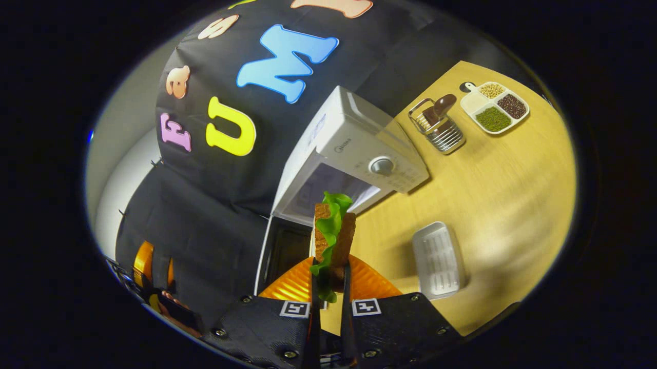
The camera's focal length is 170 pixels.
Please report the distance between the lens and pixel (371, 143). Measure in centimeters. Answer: I'd estimate 25.7 centimeters.
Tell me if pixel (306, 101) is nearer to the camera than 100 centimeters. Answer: Yep
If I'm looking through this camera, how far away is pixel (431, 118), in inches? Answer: Its depth is about 10.5 inches.
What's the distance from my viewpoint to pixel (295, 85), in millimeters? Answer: Approximately 494 millimeters.
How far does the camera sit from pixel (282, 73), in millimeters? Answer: It's roughly 448 millimeters from the lens.
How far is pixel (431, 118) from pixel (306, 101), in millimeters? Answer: 465 millimeters
